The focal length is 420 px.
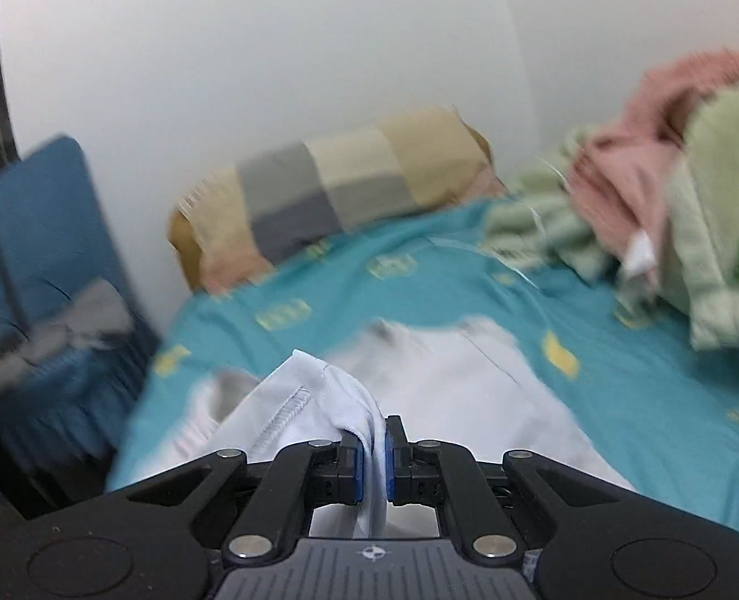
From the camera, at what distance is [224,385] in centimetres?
41.3

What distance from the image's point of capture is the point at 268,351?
525mm

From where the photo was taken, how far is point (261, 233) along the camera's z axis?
2.810 feet

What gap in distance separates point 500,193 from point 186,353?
73.3 centimetres

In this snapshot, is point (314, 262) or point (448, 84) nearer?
point (314, 262)

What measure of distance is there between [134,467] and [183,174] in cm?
92.7

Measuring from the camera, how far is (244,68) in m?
0.992

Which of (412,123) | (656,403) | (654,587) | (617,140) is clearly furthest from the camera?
(412,123)

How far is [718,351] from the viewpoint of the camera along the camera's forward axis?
0.301m

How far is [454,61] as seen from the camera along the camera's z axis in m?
1.057

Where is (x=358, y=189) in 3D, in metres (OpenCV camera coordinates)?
(-0.025, -0.238, 0.878)

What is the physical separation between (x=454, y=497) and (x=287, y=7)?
1.254 metres

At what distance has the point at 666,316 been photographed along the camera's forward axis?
0.380 metres

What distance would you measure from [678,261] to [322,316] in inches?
17.64

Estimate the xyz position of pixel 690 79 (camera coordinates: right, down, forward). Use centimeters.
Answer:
(38.0, -27.4, 33.7)

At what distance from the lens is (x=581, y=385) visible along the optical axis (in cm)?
33.7

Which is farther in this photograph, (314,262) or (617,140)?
(314,262)

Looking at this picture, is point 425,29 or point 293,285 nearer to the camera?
point 293,285

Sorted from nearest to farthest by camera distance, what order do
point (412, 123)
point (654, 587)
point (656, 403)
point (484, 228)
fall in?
point (654, 587)
point (656, 403)
point (484, 228)
point (412, 123)

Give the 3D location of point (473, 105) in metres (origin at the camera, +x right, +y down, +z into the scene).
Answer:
(0.298, -0.570, 1.103)

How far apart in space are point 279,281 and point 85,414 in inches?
22.04

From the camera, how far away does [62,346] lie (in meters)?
0.778

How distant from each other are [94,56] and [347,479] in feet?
4.556
